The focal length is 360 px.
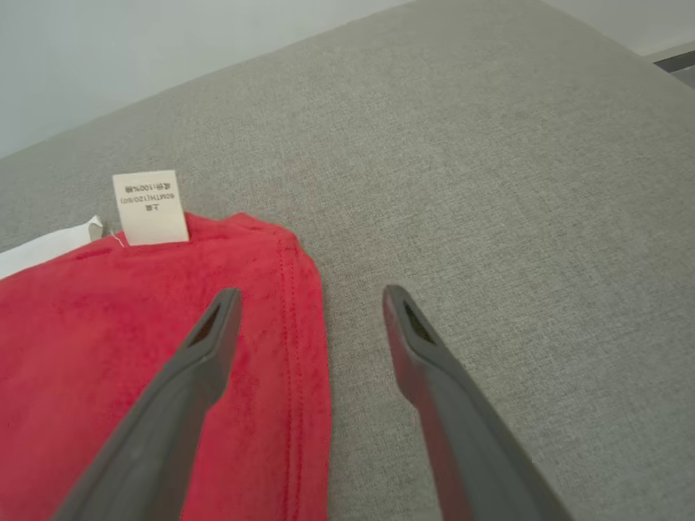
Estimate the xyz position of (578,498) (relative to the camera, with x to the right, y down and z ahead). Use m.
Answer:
(0.089, 0.091, 0.131)

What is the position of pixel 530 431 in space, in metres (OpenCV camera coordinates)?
(0.074, 0.070, 0.142)

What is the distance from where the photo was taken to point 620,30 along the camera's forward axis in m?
0.609

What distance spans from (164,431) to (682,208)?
24.7 centimetres

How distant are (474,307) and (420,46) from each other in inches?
9.56

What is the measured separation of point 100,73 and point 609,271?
23.52 inches

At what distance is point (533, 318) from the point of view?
0.164 meters

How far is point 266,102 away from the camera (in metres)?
0.289

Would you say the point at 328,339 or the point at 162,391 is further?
the point at 328,339

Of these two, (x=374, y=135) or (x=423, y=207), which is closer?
(x=423, y=207)

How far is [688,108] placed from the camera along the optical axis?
0.231 meters

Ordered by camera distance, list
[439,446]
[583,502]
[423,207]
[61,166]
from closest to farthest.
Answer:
[439,446] < [583,502] < [423,207] < [61,166]

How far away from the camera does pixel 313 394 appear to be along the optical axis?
15.6 cm

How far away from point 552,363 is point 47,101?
2.126ft

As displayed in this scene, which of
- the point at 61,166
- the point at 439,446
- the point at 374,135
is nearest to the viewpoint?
the point at 439,446

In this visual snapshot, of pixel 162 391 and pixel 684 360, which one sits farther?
pixel 684 360

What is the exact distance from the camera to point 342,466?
0.468 feet

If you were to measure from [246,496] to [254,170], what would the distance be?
0.190 meters

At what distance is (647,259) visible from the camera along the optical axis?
0.569 feet

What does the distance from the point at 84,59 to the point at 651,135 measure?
1.964 ft

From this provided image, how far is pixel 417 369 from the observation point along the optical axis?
0.264ft

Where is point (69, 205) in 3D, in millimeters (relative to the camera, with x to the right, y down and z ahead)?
(-206, -41, 250)

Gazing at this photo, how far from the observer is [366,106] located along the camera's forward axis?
26.4 centimetres
